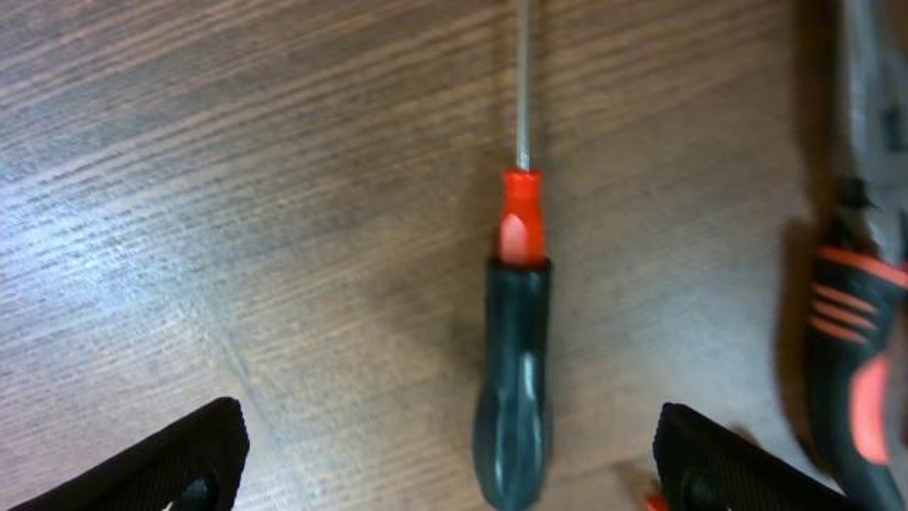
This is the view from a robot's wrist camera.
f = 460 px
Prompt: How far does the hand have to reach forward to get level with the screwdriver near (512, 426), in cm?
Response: Around 2.4 centimetres to go.

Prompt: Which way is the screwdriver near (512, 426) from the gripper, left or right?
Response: Hmm, right.

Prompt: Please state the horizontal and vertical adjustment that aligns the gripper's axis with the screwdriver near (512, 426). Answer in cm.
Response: It's 1.7 centimetres right and 2.5 centimetres down in the gripper's frame.

